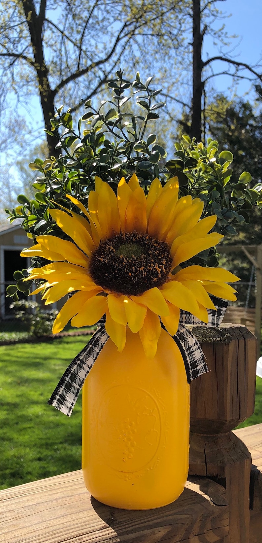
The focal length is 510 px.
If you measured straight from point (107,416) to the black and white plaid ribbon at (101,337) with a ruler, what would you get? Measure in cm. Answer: 7.0 centimeters
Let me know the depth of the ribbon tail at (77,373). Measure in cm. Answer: 46.9 centimeters
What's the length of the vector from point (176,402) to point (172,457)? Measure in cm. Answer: 4.8 centimeters
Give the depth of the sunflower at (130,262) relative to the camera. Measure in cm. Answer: 43.0 centimeters
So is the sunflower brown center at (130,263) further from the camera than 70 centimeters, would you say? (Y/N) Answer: N
